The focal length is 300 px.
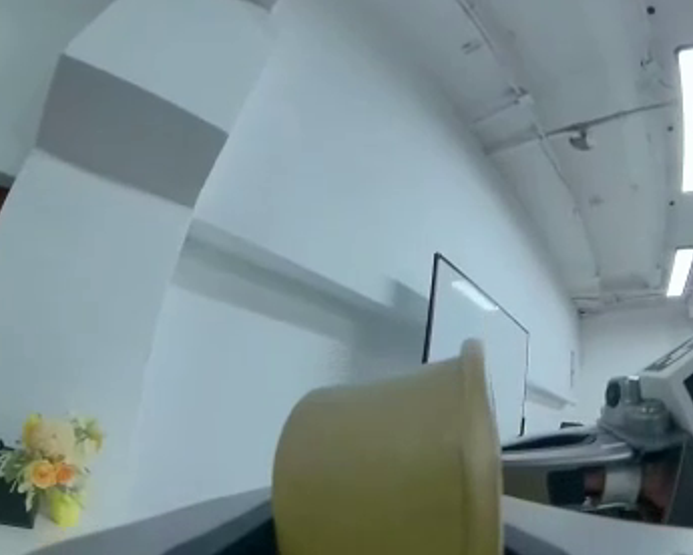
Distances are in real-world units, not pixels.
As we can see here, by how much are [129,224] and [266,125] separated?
1.761 ft

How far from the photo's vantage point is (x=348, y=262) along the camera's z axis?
104.8cm

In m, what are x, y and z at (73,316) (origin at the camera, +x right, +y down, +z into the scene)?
(-0.558, 0.057, 0.498)

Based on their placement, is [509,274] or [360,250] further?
[509,274]

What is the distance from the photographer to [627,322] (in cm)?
345.6

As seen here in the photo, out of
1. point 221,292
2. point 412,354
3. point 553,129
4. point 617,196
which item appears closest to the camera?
point 221,292

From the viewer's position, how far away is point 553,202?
8.151 feet

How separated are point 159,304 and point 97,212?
0.823ft

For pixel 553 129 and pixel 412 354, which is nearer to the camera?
pixel 412 354

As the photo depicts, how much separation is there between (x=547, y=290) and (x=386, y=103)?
8.321ft

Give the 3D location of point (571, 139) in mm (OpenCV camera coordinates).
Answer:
(1466, -973, 1700)

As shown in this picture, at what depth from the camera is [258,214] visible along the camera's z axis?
85.8 centimetres

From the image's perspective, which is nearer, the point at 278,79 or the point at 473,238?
the point at 278,79

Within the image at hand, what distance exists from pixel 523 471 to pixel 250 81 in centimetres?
90.0

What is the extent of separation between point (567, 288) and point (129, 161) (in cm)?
460.6

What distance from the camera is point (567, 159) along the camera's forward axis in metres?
2.220

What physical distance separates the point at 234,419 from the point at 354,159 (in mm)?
1029

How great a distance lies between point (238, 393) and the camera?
33.84 inches

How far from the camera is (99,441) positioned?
1.315 ft

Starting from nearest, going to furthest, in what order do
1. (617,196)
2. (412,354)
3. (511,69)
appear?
(412,354) < (511,69) < (617,196)

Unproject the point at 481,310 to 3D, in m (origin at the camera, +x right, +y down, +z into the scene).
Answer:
(0.628, 0.142, 1.334)

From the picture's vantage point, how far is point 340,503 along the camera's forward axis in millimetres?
61

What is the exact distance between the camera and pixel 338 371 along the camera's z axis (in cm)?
111.6
